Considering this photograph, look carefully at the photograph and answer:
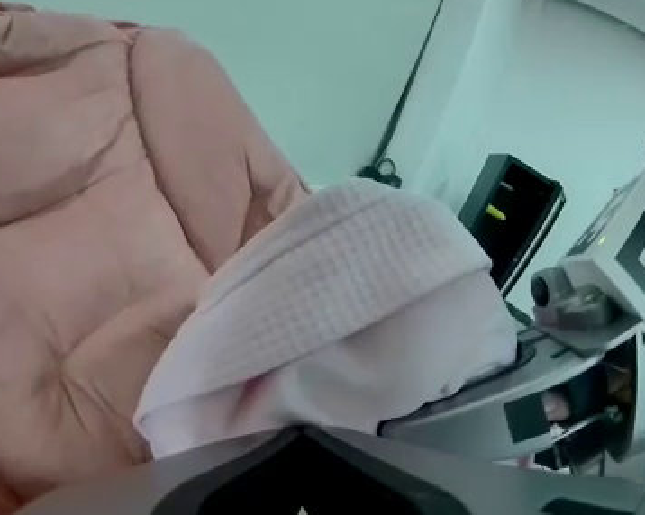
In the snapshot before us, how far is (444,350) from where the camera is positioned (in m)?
0.106

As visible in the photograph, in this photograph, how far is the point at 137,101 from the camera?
30.2 cm

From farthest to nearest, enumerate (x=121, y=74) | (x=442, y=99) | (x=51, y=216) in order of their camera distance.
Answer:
(x=442, y=99)
(x=121, y=74)
(x=51, y=216)

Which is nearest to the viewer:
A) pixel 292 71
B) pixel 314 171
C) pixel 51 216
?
pixel 51 216

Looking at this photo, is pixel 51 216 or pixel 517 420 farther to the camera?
pixel 51 216

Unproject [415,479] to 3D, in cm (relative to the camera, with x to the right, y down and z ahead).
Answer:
(2.7, 5.9, 5.8)

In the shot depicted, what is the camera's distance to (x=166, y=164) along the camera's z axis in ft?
1.085

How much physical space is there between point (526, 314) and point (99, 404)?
8.885ft

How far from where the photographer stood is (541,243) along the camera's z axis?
181.1 cm

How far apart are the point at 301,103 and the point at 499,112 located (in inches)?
71.81

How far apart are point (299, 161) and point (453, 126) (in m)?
1.078

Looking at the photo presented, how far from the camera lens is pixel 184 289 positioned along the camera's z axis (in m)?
0.332

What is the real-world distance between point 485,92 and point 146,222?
7.612 ft

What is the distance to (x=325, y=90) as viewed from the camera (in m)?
0.998

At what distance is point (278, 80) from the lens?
0.807 m

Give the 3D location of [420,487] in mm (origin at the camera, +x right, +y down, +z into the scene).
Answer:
(28, 59, 55)

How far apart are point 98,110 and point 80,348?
0.265 meters

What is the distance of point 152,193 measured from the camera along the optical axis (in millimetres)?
320

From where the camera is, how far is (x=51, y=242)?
0.196 m

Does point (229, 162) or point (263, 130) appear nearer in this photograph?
point (229, 162)

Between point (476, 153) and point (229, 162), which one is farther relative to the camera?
point (476, 153)

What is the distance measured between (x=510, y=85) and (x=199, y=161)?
2481mm

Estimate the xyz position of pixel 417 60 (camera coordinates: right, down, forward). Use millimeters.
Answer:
(534, -1103, 1364)
